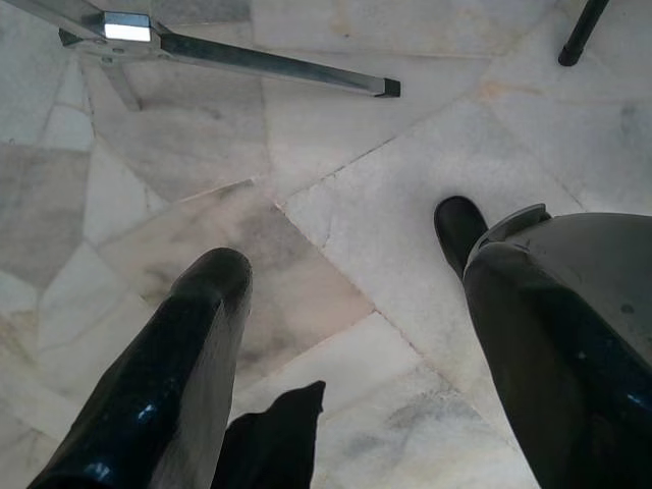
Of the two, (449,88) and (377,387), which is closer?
(449,88)

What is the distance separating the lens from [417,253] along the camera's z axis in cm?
62.0

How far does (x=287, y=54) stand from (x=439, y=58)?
218 millimetres

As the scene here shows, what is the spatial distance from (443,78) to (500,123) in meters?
0.10

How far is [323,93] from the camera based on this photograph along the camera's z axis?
1.983 ft

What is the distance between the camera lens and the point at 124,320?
28.92 inches

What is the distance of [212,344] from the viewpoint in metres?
0.07

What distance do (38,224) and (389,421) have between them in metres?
0.71

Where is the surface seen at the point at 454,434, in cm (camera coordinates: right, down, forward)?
(20.3, 30.2, 65.7)

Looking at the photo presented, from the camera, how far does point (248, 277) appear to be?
0.312 ft

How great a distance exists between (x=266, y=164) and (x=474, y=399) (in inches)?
19.27

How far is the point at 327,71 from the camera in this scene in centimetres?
49.5

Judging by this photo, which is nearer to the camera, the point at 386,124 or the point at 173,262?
the point at 386,124

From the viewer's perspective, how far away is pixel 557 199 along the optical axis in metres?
0.58

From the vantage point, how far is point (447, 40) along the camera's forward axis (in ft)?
1.86

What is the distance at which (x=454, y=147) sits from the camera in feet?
1.94

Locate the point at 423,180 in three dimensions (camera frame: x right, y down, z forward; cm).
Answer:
(13.9, -9.7, 60.4)

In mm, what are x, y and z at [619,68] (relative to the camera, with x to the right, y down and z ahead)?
(386, -236, 541)

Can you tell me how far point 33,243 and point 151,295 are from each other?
25.2 centimetres

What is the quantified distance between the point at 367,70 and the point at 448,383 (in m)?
0.49

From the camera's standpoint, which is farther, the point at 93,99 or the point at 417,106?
the point at 93,99
